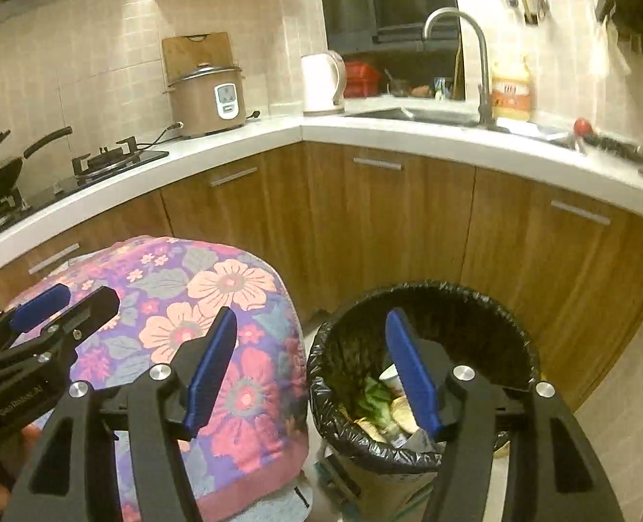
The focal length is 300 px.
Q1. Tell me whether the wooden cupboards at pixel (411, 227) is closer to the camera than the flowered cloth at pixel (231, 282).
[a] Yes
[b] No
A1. [b] No

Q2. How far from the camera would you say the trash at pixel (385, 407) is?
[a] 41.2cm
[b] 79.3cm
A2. [a] 41.2cm

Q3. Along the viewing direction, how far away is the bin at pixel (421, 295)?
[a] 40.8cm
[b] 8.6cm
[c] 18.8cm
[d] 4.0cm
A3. [a] 40.8cm

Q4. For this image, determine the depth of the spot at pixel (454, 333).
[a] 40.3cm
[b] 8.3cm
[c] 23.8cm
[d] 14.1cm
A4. [a] 40.3cm

